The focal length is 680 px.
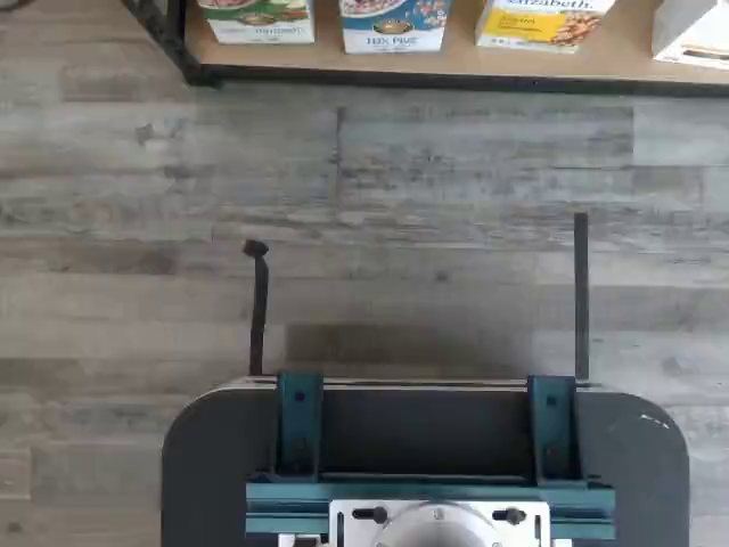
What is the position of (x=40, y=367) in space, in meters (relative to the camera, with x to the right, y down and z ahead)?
(-0.480, 0.117, 0.995)

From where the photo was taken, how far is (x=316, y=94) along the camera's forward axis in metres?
0.992

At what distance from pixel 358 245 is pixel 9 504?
0.622 metres

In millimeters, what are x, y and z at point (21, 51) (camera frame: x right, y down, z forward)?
(-514, -341, 1005)

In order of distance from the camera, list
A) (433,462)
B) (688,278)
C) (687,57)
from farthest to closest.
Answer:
1. (688,278)
2. (687,57)
3. (433,462)

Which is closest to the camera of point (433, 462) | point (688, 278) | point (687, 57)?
point (433, 462)

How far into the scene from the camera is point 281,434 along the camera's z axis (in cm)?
63.6

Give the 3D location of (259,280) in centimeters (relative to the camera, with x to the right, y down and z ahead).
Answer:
(-16.6, -0.8, 99.1)

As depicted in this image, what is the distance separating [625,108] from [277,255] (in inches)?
21.25

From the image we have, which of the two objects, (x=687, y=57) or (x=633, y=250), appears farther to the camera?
(x=633, y=250)

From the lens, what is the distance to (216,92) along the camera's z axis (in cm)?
99.7

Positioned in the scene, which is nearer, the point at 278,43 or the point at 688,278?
the point at 278,43

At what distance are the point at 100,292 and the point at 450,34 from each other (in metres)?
0.607

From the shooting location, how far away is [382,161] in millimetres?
987

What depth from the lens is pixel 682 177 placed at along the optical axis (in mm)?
980

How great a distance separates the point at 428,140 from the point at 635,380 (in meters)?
0.448

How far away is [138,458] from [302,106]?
1.827 ft

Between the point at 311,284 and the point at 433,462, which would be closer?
the point at 433,462

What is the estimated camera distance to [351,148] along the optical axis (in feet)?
3.243

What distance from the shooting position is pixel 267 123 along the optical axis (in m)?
0.993

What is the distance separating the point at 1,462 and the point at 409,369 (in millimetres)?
600

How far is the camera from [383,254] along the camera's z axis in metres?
0.985

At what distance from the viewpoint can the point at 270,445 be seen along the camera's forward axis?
25.90 inches
